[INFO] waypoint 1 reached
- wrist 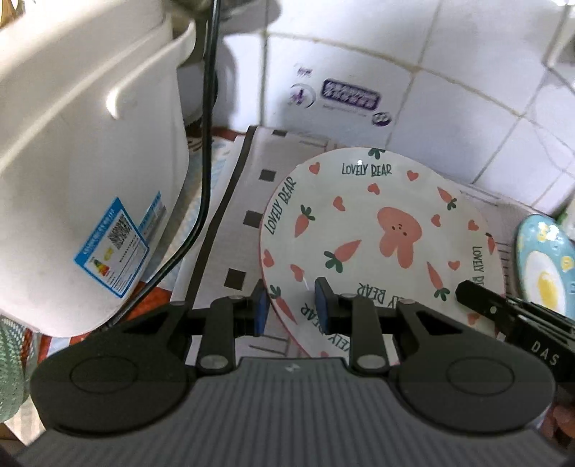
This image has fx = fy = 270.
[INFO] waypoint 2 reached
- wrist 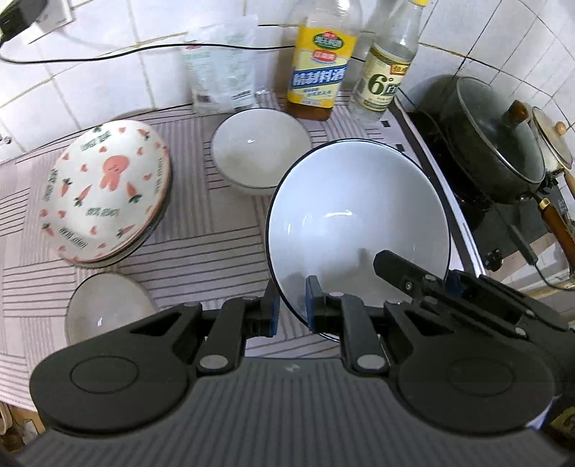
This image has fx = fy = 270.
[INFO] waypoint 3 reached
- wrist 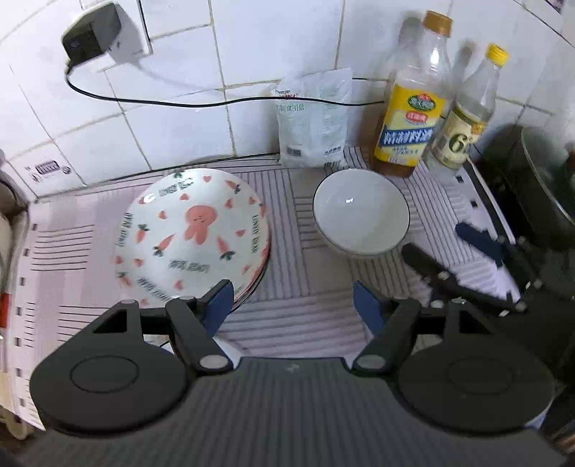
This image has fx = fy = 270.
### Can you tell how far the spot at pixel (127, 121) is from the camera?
around 318 millimetres

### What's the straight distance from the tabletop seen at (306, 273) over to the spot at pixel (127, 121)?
around 328 millimetres

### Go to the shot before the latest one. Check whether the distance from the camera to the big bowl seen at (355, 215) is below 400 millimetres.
yes

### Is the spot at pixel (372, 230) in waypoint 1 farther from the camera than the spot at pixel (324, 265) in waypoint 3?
no

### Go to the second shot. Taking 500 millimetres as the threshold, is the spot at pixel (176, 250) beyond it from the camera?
no

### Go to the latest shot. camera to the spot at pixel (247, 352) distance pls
around 272 millimetres

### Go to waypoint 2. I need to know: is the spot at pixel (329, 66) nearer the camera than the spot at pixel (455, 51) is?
yes

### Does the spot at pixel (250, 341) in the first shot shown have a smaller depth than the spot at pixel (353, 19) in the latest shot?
yes

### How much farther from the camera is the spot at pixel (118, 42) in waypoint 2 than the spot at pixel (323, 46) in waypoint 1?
32 millimetres

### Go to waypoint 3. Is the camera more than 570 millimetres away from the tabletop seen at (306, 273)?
no

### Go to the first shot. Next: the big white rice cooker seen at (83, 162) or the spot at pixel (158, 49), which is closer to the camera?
the big white rice cooker seen at (83, 162)

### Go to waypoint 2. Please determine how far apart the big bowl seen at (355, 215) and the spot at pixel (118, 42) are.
around 367 millimetres

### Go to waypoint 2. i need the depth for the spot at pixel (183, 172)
around 336 millimetres

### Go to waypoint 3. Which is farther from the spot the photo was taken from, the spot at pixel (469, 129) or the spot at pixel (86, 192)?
the spot at pixel (86, 192)

